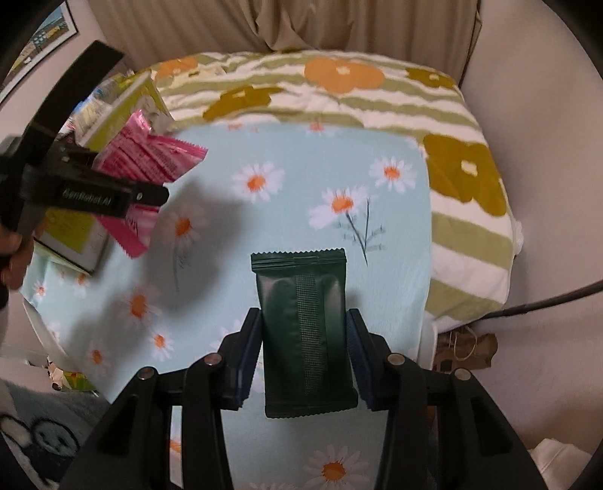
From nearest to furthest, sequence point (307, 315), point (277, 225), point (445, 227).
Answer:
point (307, 315)
point (277, 225)
point (445, 227)

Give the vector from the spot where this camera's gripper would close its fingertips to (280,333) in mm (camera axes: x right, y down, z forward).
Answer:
(-12, 1, -20)

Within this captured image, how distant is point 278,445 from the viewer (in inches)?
5.28

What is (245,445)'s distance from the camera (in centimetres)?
13.5

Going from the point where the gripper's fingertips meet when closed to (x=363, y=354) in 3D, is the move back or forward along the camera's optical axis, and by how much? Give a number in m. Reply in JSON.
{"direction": "back", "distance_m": 0.048}

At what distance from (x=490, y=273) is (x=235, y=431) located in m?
0.490

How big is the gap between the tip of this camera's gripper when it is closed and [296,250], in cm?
8.1

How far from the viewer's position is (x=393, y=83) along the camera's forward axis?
569 millimetres

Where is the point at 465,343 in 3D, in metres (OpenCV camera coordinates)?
(0.453, 0.244, 0.491)

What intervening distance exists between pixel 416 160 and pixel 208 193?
0.787ft

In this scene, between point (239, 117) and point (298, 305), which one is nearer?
point (298, 305)

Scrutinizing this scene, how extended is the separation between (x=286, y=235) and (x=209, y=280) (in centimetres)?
8.1

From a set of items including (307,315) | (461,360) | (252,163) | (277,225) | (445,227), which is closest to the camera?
(307,315)

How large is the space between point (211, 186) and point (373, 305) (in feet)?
0.681

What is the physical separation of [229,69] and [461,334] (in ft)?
4.388

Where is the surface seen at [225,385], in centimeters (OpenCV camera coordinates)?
(-2.6, 4.4, 6.6)

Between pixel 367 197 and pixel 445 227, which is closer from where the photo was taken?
pixel 367 197

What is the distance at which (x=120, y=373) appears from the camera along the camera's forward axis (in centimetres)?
16.2

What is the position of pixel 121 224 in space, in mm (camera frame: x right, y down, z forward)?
(-149, -26, 147)

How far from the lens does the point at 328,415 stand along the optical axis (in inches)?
5.58

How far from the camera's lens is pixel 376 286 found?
0.587 ft

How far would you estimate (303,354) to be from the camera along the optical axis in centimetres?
10.6

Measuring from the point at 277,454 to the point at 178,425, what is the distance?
0.294 ft

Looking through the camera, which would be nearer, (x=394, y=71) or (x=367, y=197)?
(x=367, y=197)

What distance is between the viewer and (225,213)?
22.2 cm

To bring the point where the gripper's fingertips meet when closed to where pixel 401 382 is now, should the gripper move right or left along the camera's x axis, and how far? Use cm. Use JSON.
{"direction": "right", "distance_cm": 3.1}

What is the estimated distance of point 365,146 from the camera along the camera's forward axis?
245 millimetres
